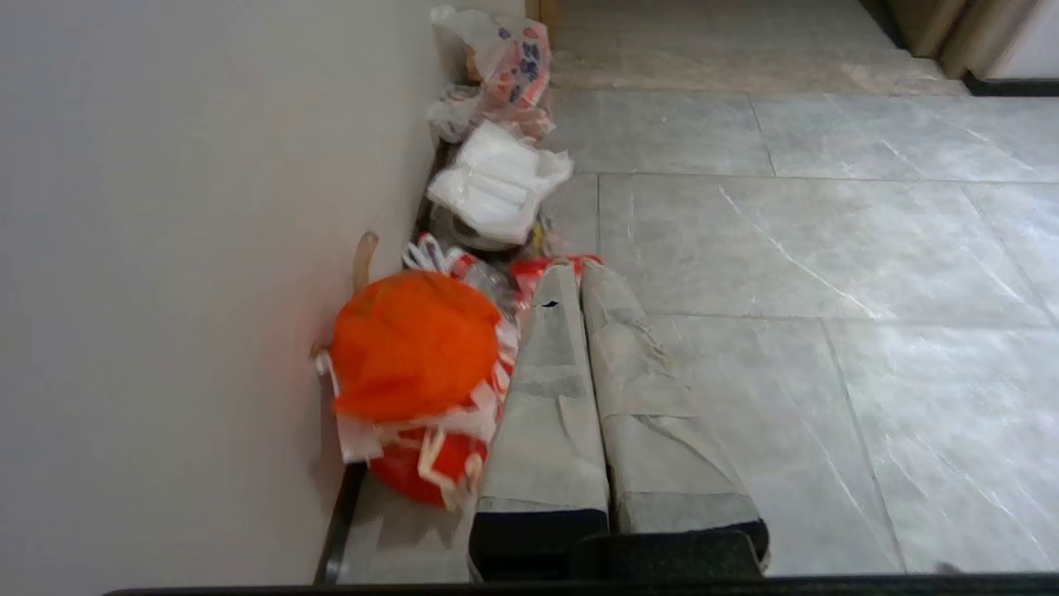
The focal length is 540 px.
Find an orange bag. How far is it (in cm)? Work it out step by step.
Pixel: (414, 346)
Edges: (330, 354), (496, 336)
Span in pixels = √((496 - 330)² + (354 - 336)²) = 167 px
Physical span ≈ 18.9 cm
Distance = focal length · physical span / span in pixels = 540 · 18.9 / 167 = 61.1 cm
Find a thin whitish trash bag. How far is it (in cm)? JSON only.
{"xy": [501, 176], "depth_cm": 102.3}
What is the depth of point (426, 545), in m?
0.738
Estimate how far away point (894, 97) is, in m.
1.402
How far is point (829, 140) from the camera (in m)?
1.291
